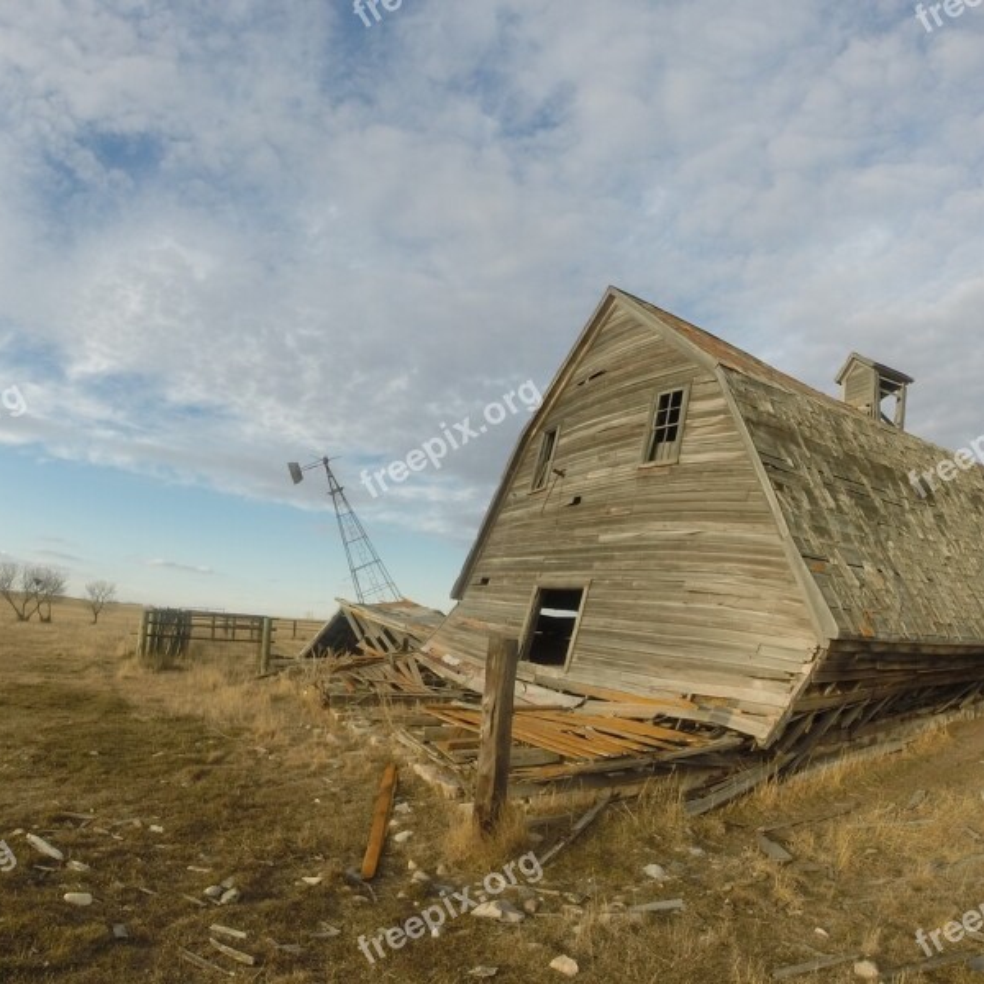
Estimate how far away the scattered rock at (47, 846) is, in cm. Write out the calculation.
Edges: (25, 834), (63, 861)
Actual span ≈ 41.2 cm
Span in pixels = sqrt((63 - 25)^2 + (861 - 834)^2) = 47 px
Focal length ≈ 670 px
Depth = focal length * actual span / span in pixels = 670 * 41.2 / 47 = 587.3 cm
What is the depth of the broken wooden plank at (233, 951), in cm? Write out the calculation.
Edges: (208, 942), (257, 964)
Actual span ≈ 35.9 cm
Span in pixels = sqrt((257 - 208)^2 + (964 - 942)^2) = 54 px
Depth = focal length * actual span / span in pixels = 670 * 35.9 / 54 = 445.4 cm
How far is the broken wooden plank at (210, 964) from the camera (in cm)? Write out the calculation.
Edges: (179, 950), (232, 977)
Actual span ≈ 38.8 cm
Span in pixels = sqrt((232 - 179)^2 + (977 - 950)^2) = 59 px
Depth = focal length * actual span / span in pixels = 670 * 38.8 / 59 = 440.6 cm
